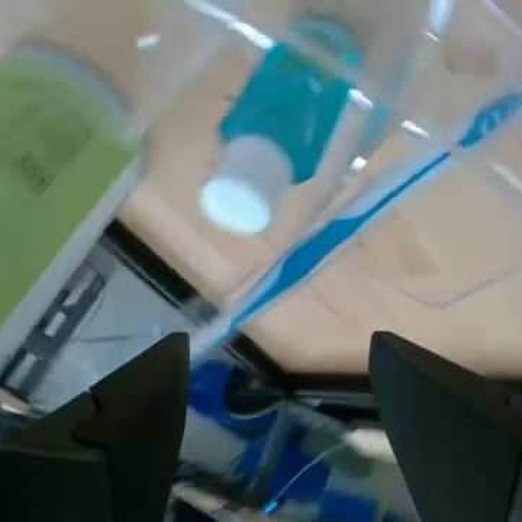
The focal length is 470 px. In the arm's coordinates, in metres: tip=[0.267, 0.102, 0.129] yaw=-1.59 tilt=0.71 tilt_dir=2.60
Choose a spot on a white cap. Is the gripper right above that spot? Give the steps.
White cap: pixel (241, 193)
Where the gripper would land: (398, 51)
Error right in the picture ≈ -0.027 m
Error up in the picture ≈ -0.002 m
Picture right, in the arm's axes = (cos(yaw), sin(yaw)) = (cos(-1.59), sin(-1.59)) = (-0.019, -1.000)
Picture up, in the arm's axes = (-sin(yaw), cos(yaw)) = (1.000, -0.019)
Move = error right × picture right + error up × picture up = -0.027 × (-0.019, -1.000) + (-0.002) × (1.000, -0.019) = (-0.001, 0.027) m
Target = tip + move = (0.267, 0.102) + (-0.001, 0.027) = (0.266, 0.129) m
Distance to move = √((-0.001)² + 0.027²) = 0.027 m
Lined up (within 0.02 m)? 0.027 ≥ 0.02, so no
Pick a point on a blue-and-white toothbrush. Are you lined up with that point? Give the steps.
Blue-and-white toothbrush: pixel (412, 176)
Where the gripper would land: (398, 51)
Error right in the picture ≈ 0.023 m
Error up in the picture ≈ -0.062 m
Picture right, in the arm's axes = (cos(yaw), sin(yaw)) = (cos(-1.59), sin(-1.59)) = (-0.019, -1.000)
Picture up, in the arm's axes = (-sin(yaw), cos(yaw)) = (1.000, -0.019)
Move = error right × picture right + error up × picture up = 0.023 × (-0.019, -1.000) + (-0.062) × (1.000, -0.019) = (-0.062, -0.022) m
Target = tip + move = (0.267, 0.102) + (-0.062, -0.022) = (0.205, 0.080) m
Distance to move = √((-0.062)² + (-0.022)²) = 0.066 m
Lined up (within 0.02 m)? 0.066 ≥ 0.02, so no
